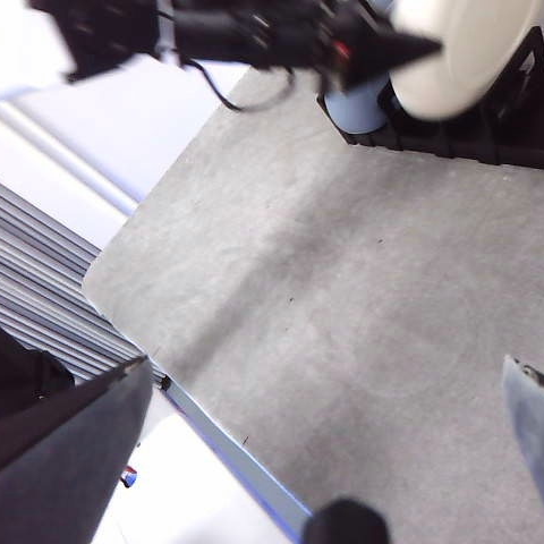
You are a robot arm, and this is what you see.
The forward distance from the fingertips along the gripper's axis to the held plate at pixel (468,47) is 31.8 centimeters.
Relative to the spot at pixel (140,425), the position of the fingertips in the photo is higher.
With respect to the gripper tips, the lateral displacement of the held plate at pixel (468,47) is 10.1 centimeters to the right.
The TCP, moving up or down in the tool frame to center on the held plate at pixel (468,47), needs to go 9.0 centimeters up.
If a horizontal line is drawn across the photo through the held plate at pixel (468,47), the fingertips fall below it.
